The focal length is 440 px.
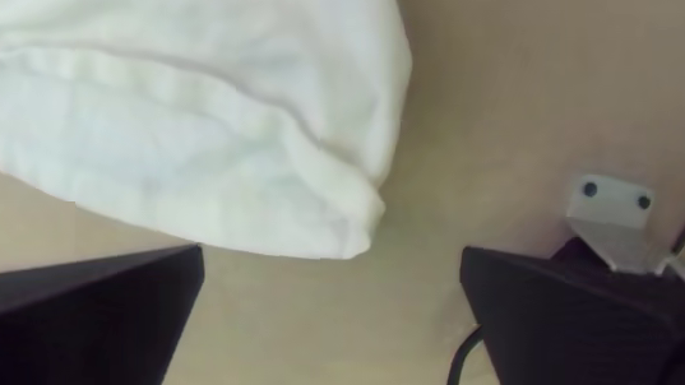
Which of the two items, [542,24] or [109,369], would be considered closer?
[109,369]

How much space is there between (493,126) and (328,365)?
0.522 ft

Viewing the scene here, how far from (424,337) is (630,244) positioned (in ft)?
0.399

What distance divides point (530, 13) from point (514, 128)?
2.14 inches

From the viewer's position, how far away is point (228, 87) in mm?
191

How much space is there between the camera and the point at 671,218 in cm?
20.5

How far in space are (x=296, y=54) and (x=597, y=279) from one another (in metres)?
0.156

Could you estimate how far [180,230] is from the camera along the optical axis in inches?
8.56

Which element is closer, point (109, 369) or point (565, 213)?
point (109, 369)

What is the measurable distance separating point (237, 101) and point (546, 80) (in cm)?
14.4

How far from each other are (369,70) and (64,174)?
0.576ft

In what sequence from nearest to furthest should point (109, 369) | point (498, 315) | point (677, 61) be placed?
point (109, 369), point (498, 315), point (677, 61)

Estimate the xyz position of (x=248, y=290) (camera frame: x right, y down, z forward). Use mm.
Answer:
(-50, 53, 228)

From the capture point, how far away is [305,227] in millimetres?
211

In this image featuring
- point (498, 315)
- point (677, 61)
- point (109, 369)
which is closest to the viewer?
point (109, 369)

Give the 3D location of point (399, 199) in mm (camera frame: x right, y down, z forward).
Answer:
(27, 4, 208)

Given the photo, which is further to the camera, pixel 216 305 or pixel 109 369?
pixel 216 305

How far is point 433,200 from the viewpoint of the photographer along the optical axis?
0.207m

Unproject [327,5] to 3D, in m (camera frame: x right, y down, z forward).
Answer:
(-0.006, -0.081, 0.178)

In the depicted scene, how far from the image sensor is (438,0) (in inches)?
6.99

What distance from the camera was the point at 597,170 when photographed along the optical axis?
0.198 m

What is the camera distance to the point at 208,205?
0.211 m

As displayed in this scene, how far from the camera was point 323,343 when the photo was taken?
0.237m
